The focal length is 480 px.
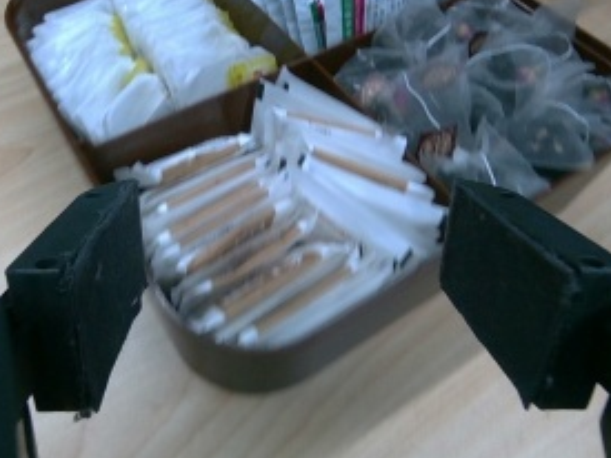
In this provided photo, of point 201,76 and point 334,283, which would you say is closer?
point 334,283

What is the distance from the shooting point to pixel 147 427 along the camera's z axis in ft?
0.652

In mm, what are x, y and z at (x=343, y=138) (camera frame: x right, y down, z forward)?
(16, -40, 220)

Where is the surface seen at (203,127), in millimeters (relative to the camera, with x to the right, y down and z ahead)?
(-51, -50, 235)

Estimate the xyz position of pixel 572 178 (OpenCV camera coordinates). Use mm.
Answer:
(112, -21, 214)

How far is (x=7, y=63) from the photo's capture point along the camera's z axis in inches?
11.99

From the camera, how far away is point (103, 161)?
0.691 feet

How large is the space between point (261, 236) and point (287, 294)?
0.092 feet

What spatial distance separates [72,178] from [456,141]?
203 mm

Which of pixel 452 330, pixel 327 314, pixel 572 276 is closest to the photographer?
pixel 572 276

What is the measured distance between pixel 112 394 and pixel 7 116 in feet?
0.621

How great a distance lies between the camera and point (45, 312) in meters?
0.070

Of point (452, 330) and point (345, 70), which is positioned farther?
point (345, 70)

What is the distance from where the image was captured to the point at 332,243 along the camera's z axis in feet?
0.633

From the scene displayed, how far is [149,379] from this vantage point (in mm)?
209

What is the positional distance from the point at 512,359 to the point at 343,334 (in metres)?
0.107

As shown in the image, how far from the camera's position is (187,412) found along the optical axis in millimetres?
204

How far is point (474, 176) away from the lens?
216 millimetres

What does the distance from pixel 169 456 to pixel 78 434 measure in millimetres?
40

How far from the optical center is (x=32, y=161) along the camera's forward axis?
26.5cm

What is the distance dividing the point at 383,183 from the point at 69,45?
189mm

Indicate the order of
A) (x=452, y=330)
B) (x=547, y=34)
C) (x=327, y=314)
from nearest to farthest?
(x=327, y=314) < (x=452, y=330) < (x=547, y=34)
